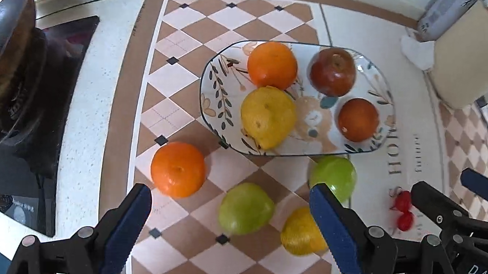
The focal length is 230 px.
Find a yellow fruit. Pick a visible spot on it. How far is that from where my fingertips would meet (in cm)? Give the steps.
Where the fingertips would meet: at (229, 181), depth: about 13.1 cm
Yellow fruit: at (267, 111), depth: about 22.2 cm
Ahead = object depth - fingertip depth = 22.2 - 13.1 = 9.1 cm
Right of the fingertips: about 3.8 cm
Down from the fingertips: about -4.7 cm
Total distance = sqrt(ahead^2 + right^2 + down^2) = sqrt(9.1^2 + 3.8^2 + (-4.7)^2) = 10.9 cm
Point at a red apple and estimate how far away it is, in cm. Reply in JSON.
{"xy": [332, 68], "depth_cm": 24.7}
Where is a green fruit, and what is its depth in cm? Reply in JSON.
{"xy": [246, 209], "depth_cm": 21.3}
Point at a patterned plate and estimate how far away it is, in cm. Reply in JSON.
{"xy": [226, 85], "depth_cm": 29.4}
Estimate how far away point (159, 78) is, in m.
0.309
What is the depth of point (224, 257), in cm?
23.8
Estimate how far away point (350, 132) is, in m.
0.242
